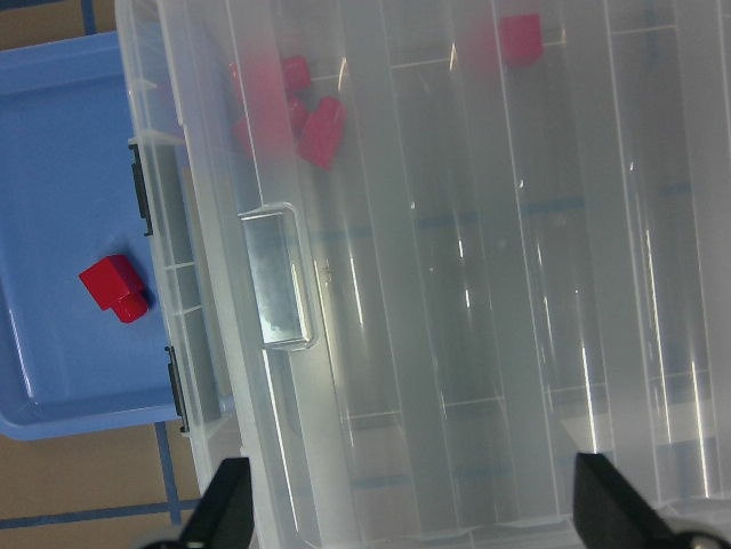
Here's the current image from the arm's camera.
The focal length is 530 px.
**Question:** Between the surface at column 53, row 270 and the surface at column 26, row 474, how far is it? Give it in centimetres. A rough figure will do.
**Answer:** 20

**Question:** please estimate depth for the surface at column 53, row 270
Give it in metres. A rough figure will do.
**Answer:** 0.48

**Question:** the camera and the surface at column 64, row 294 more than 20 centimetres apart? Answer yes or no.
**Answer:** yes

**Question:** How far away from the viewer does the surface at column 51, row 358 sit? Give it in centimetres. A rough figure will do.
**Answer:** 49

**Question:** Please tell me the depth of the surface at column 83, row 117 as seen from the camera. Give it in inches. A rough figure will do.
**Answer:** 18

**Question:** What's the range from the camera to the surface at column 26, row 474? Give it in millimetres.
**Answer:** 506

